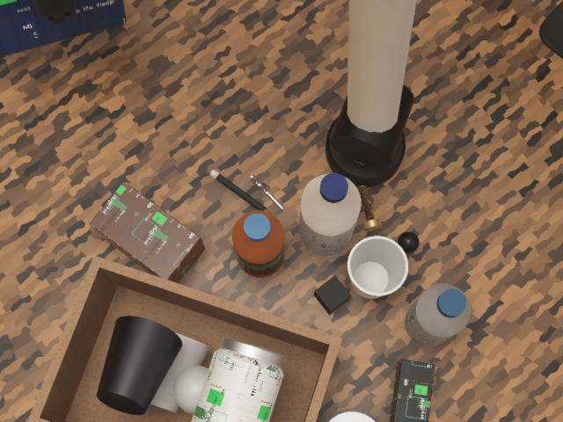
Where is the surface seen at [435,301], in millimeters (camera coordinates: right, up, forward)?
(171, -100, 972)

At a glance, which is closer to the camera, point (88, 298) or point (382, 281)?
point (88, 298)

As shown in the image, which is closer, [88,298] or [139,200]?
[88,298]

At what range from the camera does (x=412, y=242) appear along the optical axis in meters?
1.107

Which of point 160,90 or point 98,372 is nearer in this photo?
point 98,372

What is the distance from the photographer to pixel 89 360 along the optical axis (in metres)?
1.094

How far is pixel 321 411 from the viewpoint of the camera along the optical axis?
1.080 metres

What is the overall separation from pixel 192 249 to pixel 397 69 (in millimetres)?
355

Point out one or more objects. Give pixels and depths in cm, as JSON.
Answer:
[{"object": "bottle", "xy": [328, 214], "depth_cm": 96.8}, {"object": "box", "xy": [148, 234], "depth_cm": 107.1}]

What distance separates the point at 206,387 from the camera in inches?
37.14

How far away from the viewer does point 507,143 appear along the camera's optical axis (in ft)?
3.839

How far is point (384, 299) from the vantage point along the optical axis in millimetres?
1116

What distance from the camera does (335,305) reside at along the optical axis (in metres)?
1.081

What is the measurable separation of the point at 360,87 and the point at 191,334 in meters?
0.395

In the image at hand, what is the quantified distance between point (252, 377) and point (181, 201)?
309 mm

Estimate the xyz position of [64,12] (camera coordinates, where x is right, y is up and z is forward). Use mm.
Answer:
(-247, 226, 998)

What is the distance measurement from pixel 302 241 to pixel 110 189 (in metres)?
0.263

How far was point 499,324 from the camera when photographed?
110.7cm
